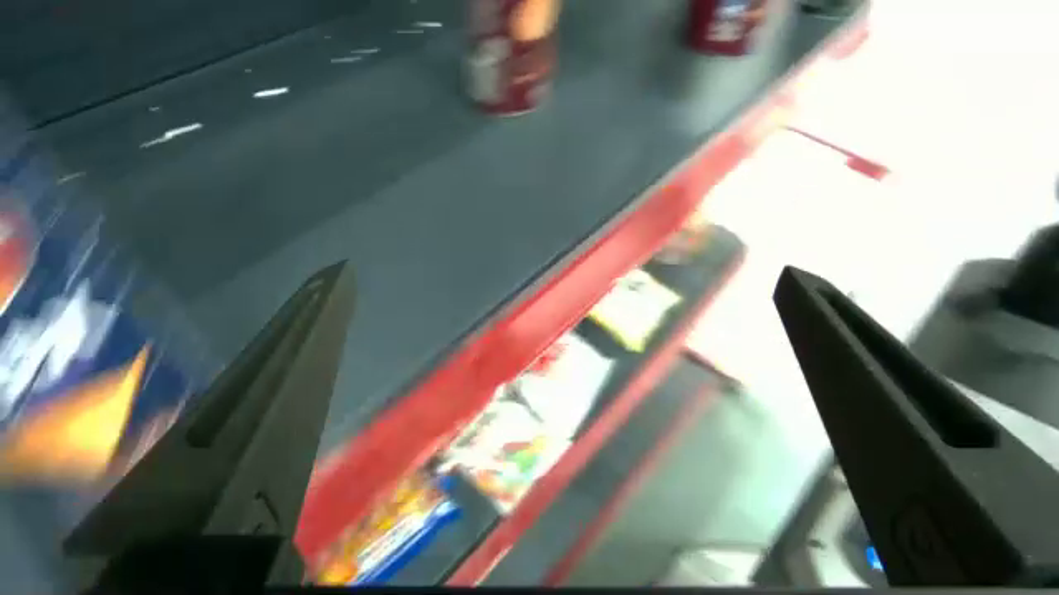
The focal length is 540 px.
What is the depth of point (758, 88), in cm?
46.6
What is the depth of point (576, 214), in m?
0.36
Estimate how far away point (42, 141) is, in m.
0.33
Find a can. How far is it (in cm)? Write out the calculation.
Position in the image: (722, 30)
Endpoints: (689, 28), (760, 28)
Apparent size = 760 - 689 = 71 px
Physical size ≈ 5.8 cm
Distance from the camera = focal length · physical size / apparent size = 540 · 5.8 / 71 = 44.1 cm
